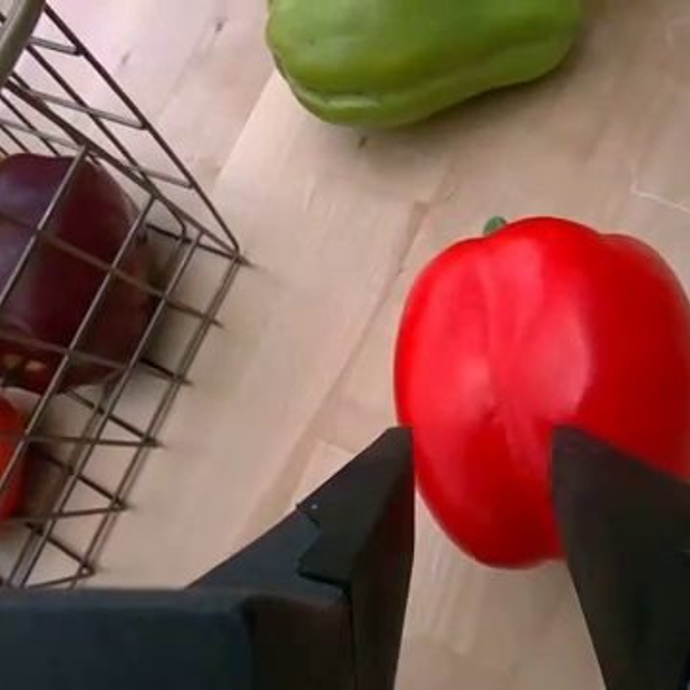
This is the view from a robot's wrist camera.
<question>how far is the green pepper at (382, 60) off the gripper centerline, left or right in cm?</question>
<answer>left 2.2</answer>
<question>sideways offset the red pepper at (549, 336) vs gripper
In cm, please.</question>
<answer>right 1.7</answer>
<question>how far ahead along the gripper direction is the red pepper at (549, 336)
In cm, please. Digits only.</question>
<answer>2.6</answer>
